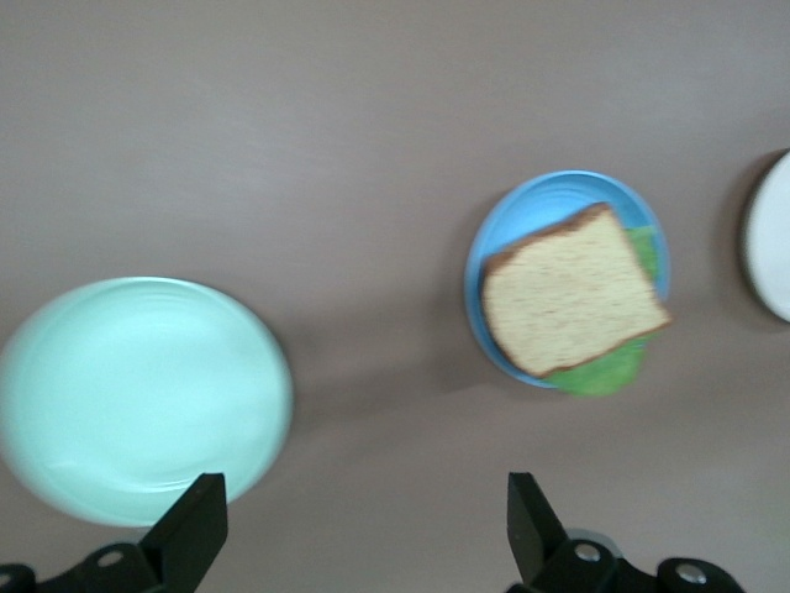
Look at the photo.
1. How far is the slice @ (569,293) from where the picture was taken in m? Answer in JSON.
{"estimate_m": 0.432}
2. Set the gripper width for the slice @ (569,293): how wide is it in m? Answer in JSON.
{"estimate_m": 0.150}
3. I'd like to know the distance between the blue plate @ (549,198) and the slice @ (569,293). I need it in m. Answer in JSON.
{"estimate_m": 0.088}
